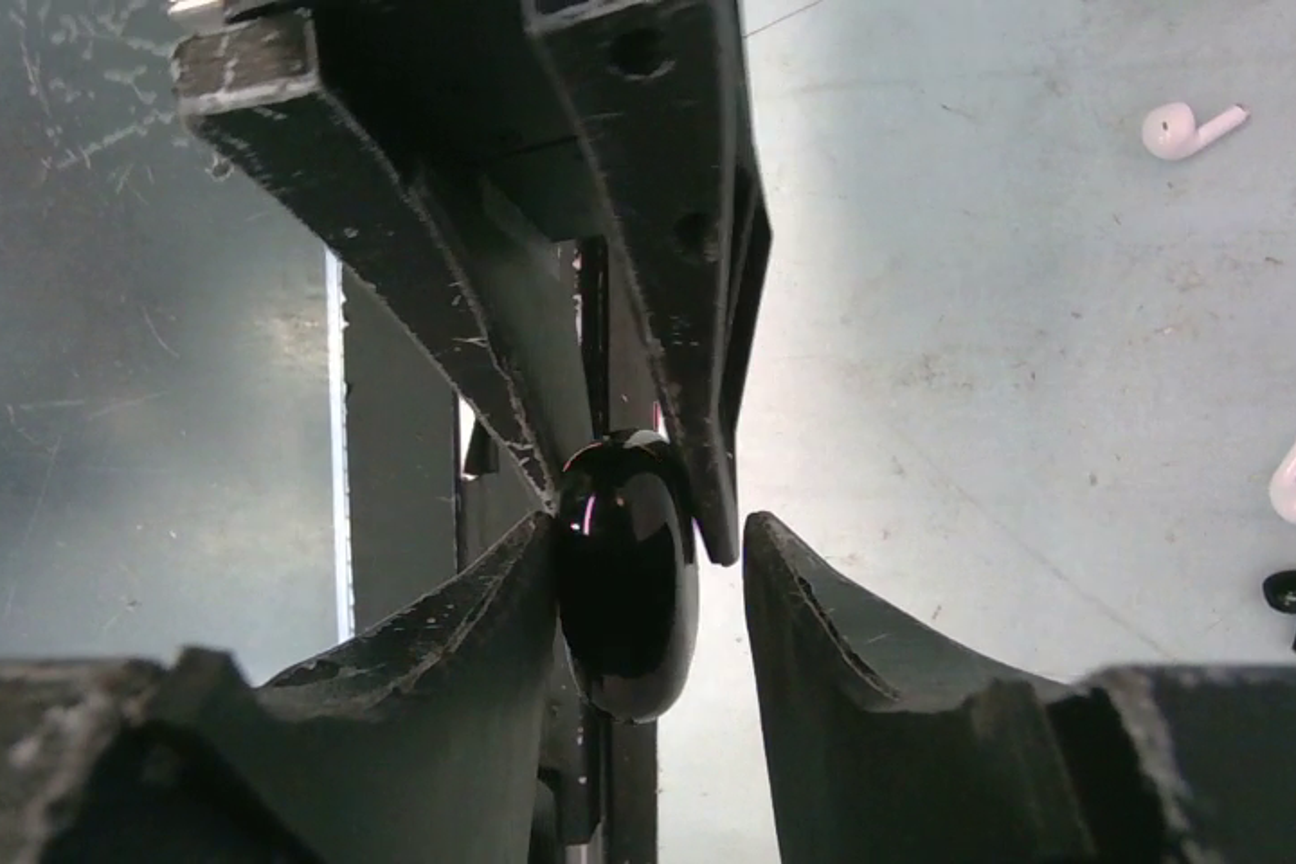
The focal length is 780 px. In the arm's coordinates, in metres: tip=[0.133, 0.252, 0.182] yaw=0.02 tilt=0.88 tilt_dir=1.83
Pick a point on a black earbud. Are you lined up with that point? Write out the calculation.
Black earbud: pixel (627, 575)
Going straight down, the gripper lands at: (648, 526)
Error right in the image ≈ 0.001 m
Error up in the image ≈ -0.006 m
Image right, in the arm's axes = (cos(yaw), sin(yaw)) = (cos(0.02), sin(0.02)) = (1.000, 0.020)
Image up, in the arm's axes = (-sin(yaw), cos(yaw)) = (-0.020, 1.000)
Move = error right × image right + error up × image up = 0.001 × (1.000, 0.020) + (-0.006) × (-0.020, 1.000) = (0.001, -0.006) m
Target = tip + move = (0.133, 0.252) + (0.001, -0.006) = (0.134, 0.246) m
Distance to move = √(0.001² + (-0.006)²) = 0.006 m
Lined up (within 0.02 m)? 0.006 < 0.02, so yes
